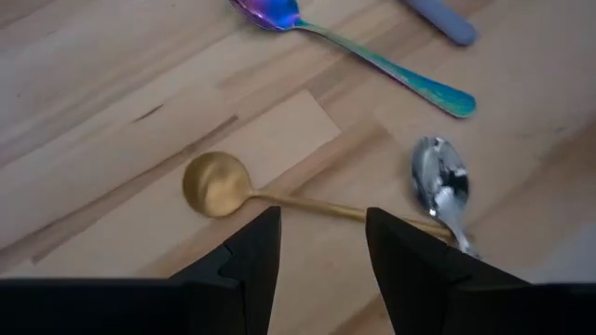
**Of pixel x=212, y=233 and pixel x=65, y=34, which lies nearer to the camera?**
pixel x=212, y=233

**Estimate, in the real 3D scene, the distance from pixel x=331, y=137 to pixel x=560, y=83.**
roughly 16.8cm

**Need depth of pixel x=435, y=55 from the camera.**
roughly 21.8cm

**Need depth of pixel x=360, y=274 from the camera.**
roughly 17.8cm

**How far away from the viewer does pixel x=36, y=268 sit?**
roughly 18.1cm

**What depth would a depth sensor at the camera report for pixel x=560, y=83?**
roughly 21.1cm

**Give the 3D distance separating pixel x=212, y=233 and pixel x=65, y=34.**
roughly 19.4cm

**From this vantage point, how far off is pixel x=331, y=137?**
roughly 20.2cm

